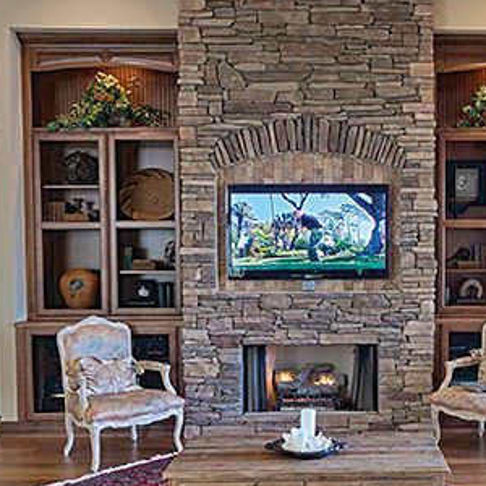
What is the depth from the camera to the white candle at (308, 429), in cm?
373.0
